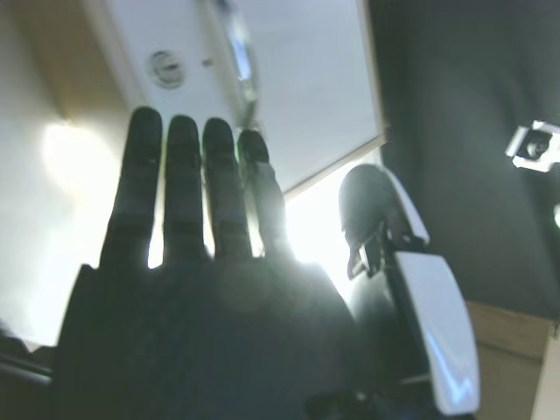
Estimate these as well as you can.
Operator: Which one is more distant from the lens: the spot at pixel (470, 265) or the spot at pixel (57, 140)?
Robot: The spot at pixel (470, 265)
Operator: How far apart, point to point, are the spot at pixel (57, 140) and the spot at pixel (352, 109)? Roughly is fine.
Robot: 0.34 meters
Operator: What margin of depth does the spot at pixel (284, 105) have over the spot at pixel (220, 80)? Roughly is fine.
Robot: 0.05 meters
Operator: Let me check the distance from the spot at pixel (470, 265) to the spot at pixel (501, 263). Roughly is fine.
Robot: 0.09 meters
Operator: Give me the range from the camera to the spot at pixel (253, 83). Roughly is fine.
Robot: 0.22 meters
